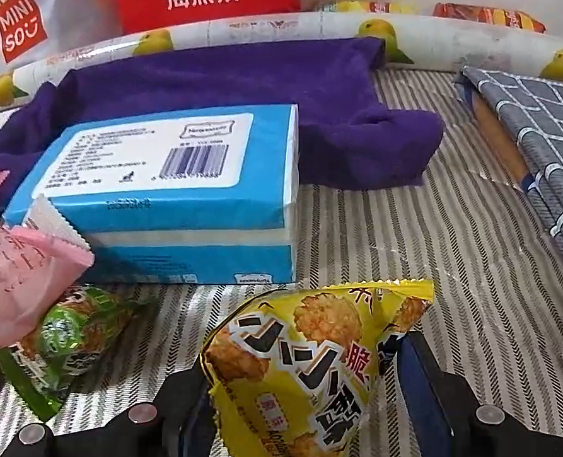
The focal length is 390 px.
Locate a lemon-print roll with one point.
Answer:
[372, 32]

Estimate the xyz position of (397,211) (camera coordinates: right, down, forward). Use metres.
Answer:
(0.070, -0.011, 0.229)

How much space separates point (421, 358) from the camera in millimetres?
92

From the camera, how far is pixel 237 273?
0.615 ft

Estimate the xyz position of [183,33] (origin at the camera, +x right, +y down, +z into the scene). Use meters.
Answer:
(-0.112, -0.216, 0.385)

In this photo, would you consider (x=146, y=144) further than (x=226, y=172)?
Yes

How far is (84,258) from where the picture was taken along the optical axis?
153mm

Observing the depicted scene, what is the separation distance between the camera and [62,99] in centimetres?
35.5

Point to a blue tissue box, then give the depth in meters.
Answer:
(177,183), 0.166 meters

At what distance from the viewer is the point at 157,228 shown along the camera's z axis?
0.17 meters

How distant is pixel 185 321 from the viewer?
18.2 centimetres

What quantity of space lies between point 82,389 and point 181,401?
0.11 metres

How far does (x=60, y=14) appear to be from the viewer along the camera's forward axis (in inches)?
15.20

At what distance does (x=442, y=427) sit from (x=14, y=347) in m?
0.16

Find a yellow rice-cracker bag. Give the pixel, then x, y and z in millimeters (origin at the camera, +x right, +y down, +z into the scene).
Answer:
(303, 416), at (5, 47, 89)

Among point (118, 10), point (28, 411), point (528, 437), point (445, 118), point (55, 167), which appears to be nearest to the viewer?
point (528, 437)

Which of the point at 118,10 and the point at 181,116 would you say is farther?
the point at 118,10

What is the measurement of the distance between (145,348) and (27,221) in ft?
0.28

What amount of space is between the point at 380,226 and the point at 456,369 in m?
0.10

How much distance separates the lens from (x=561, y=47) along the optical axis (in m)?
0.35

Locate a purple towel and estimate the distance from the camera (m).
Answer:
(246,95), 0.353 m

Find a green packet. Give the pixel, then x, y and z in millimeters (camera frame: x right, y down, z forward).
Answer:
[76,335], at (-75, 38, 124)
